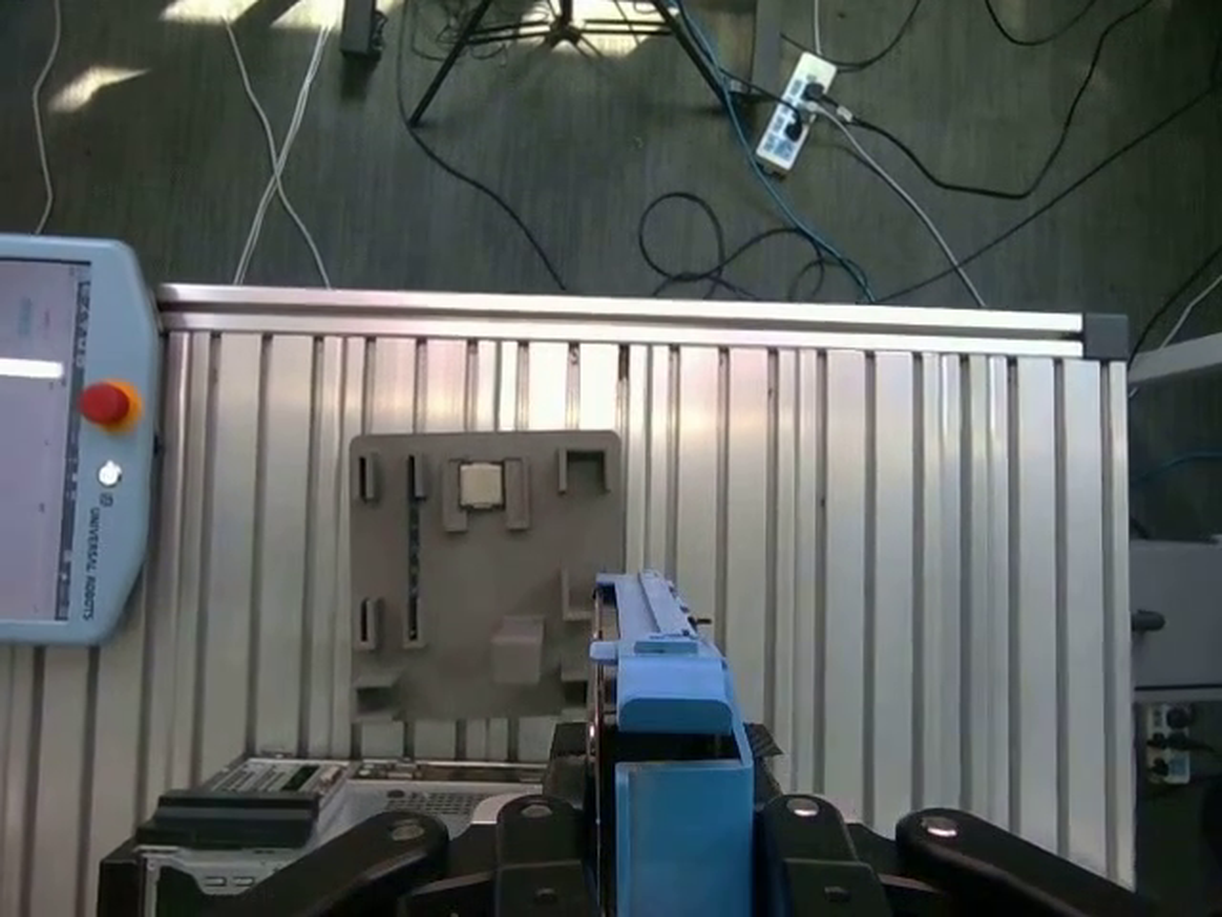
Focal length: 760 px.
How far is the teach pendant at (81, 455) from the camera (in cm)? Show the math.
Real span ≈ 29.5 cm
Opposite edges: (81, 239), (81, 644)
Span in the image = 644 - 239 = 405 px
Distance = focal length · real span / span in the image = 760 · 29.5 / 405 = 55.4 cm
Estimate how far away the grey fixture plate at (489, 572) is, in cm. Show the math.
Real span ≈ 21.6 cm
Opposite edges: (484, 432), (484, 717)
Span in the image = 717 - 432 = 285 px
Distance = focal length · real span / span in the image = 760 · 21.6 / 285 = 57.6 cm
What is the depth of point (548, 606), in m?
0.58
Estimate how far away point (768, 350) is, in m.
0.61
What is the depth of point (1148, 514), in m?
1.49
